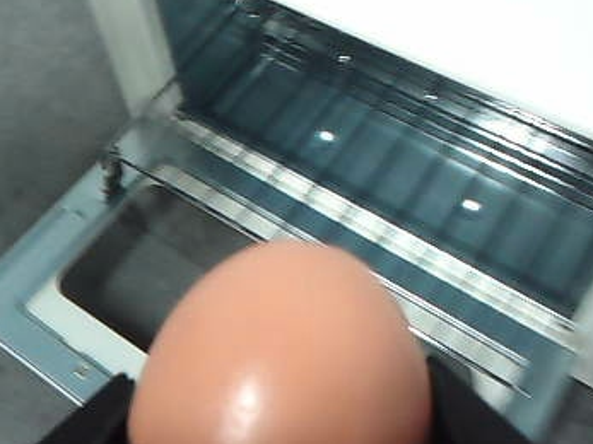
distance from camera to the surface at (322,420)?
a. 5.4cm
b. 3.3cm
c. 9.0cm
c. 9.0cm
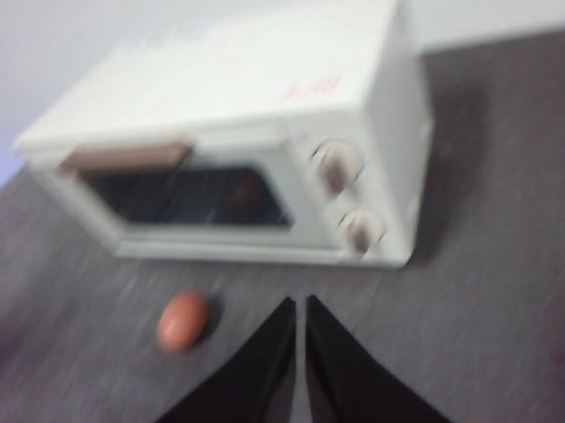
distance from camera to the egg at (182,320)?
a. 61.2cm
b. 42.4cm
b. 42.4cm
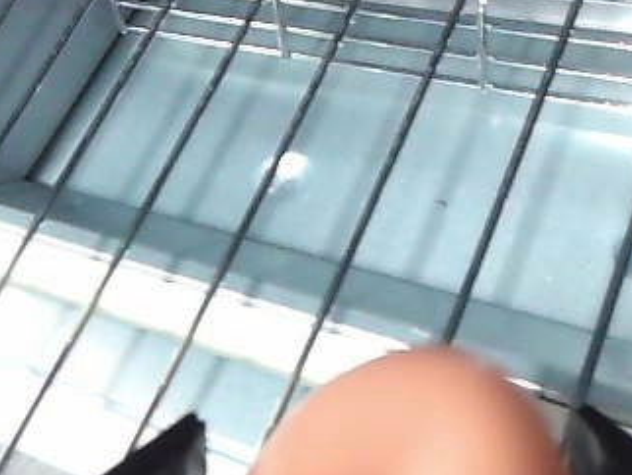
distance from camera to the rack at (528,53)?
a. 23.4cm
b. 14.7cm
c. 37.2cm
a. 23.4cm
